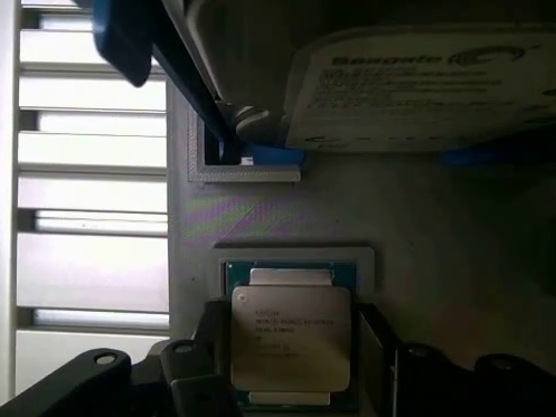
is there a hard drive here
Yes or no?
Yes
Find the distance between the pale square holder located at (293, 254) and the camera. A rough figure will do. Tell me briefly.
From the lens, the pale square holder located at (293, 254) is about 156 millimeters away.
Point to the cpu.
(289, 330)
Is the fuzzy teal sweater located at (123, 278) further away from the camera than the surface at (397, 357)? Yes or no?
I can't see the fuzzy teal sweater here.
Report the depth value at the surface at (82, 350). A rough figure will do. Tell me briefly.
The z-distance from the camera to the surface at (82, 350) is 174 millimeters.
